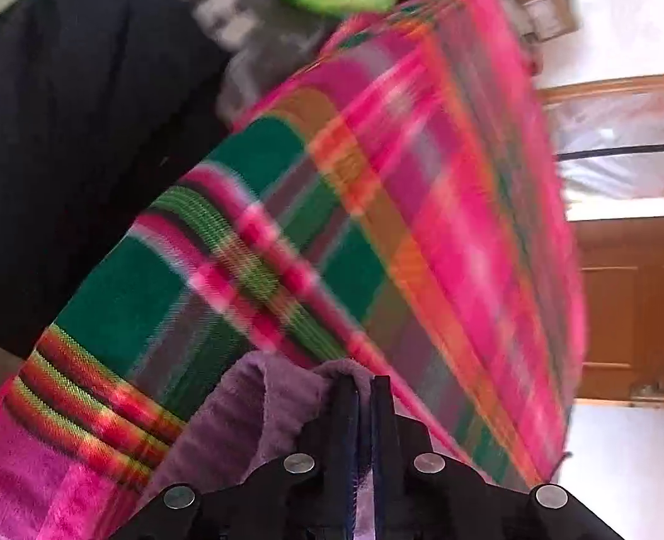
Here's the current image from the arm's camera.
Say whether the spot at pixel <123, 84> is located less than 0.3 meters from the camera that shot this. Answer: Yes
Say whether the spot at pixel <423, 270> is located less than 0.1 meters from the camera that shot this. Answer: No
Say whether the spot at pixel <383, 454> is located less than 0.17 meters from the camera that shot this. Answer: Yes
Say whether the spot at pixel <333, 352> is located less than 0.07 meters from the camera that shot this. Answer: No
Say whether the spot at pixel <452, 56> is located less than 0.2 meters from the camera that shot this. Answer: No
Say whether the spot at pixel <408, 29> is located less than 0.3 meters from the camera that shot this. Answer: Yes
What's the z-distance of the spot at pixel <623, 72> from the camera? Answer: 0.890 meters
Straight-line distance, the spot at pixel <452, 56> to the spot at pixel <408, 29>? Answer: 0.059 meters
